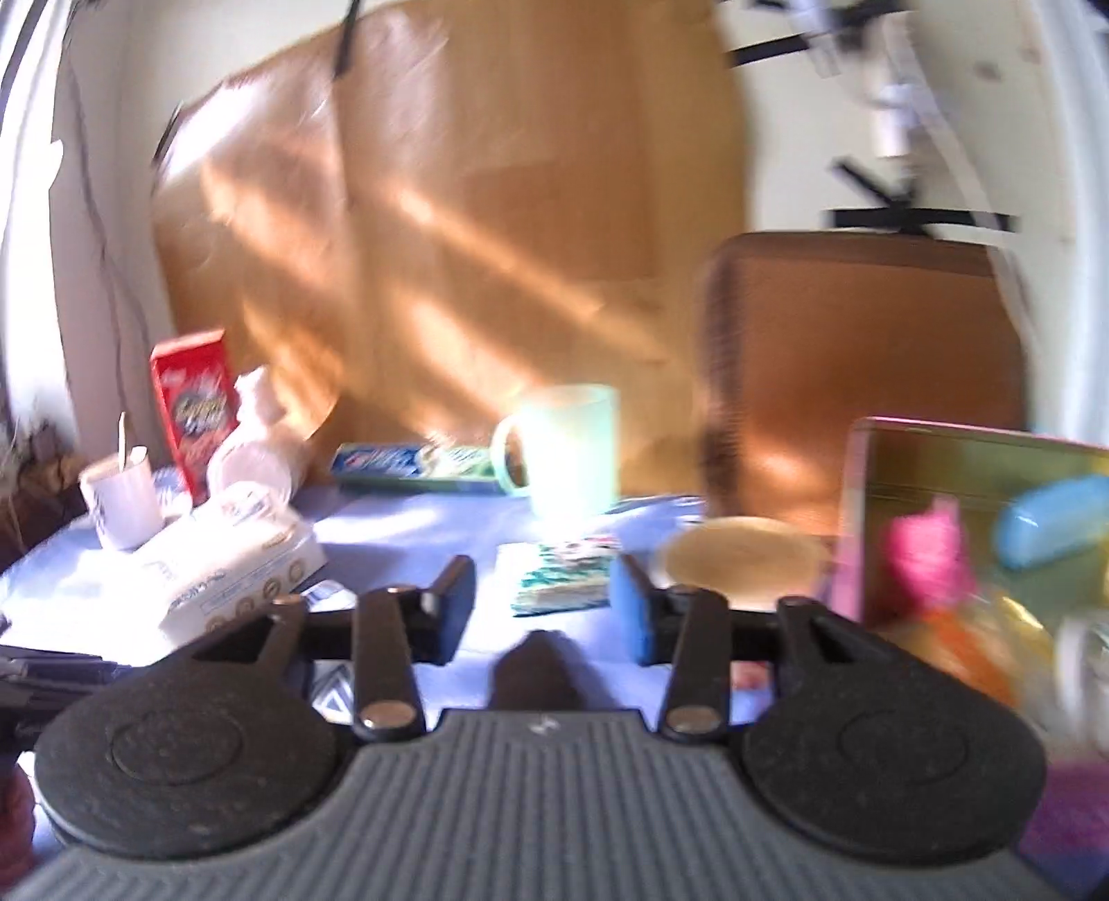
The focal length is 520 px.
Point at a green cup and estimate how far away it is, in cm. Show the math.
Pixel: (568, 423)
Opposite edges: (491, 456), (617, 456)
Apparent size = 617 - 491 = 126 px
True size: about 10.3 cm
Distance from the camera = focal length * true size / apparent size = 520 * 10.3 / 126 = 42.5 cm
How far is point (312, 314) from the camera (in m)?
0.549
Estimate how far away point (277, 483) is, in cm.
43.6
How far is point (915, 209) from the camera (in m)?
0.352
